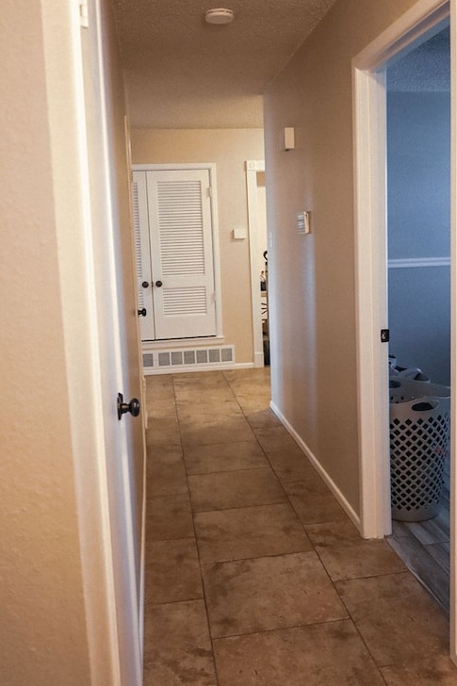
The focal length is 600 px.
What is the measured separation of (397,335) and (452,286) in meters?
2.76

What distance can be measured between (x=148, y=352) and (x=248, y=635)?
4229 mm

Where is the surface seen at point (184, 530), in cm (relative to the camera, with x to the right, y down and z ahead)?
(-21, 90, 299)

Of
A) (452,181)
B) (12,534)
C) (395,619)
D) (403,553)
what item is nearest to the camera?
(12,534)

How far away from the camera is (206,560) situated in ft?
8.94

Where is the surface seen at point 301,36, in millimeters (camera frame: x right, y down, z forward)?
(390, -1634, 3098)

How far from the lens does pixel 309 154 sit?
327 centimetres

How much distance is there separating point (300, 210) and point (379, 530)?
6.06ft

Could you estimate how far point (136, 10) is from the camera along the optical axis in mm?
2677

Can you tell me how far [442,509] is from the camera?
306cm

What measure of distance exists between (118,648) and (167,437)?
3022 millimetres

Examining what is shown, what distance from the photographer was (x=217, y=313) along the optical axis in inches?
247

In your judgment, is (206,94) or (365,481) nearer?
(365,481)

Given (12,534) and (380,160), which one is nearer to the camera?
(12,534)

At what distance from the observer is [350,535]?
2828 mm

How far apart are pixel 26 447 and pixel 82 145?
507 mm

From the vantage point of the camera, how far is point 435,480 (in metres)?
2.92

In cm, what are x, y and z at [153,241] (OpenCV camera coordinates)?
(-76, -102, 606)

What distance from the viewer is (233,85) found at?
4.10 m

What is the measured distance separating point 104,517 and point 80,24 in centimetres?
96

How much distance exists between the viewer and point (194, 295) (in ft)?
20.4

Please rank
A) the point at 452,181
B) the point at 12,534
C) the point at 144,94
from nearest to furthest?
1. the point at 12,534
2. the point at 452,181
3. the point at 144,94

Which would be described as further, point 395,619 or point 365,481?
point 365,481
